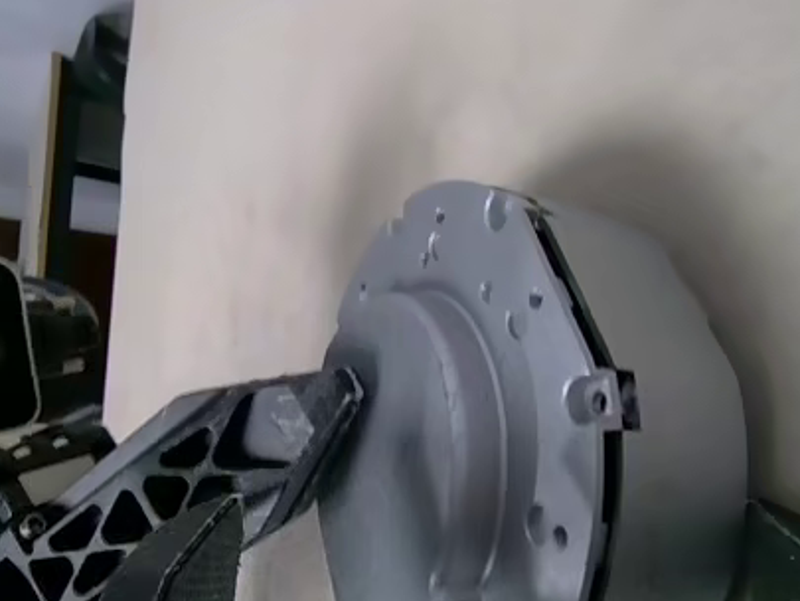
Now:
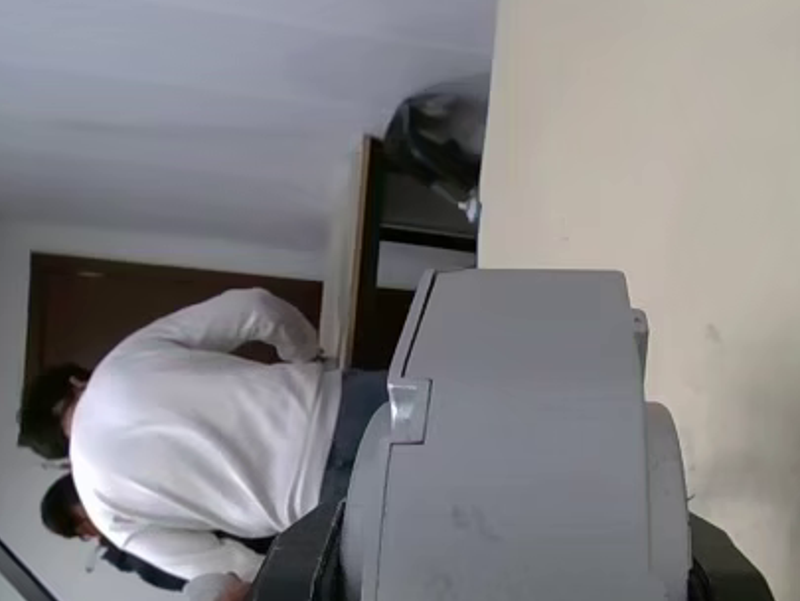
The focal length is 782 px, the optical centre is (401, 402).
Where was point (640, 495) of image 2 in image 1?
moved
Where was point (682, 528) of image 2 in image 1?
on the gripper
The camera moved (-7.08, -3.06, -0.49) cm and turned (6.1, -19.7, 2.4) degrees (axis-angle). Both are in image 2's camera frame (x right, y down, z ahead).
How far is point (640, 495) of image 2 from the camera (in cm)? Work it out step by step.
In image 1: it moved, so can't triangulate
Depth by eye ≈ 7.0 cm
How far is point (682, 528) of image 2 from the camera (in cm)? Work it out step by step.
In image 1: it moves with the camera, so can't triangulate
Depth by eye ≈ 7.2 cm
